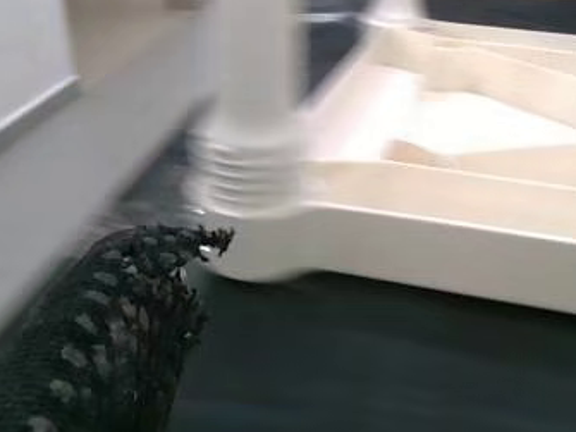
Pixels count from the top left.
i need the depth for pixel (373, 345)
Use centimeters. about 28.2 centimetres
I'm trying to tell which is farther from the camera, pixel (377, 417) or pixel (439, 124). pixel (439, 124)
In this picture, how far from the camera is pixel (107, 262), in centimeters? about 8.5 centimetres
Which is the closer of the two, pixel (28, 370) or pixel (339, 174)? pixel (28, 370)
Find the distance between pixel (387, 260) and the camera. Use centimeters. about 30.3 centimetres
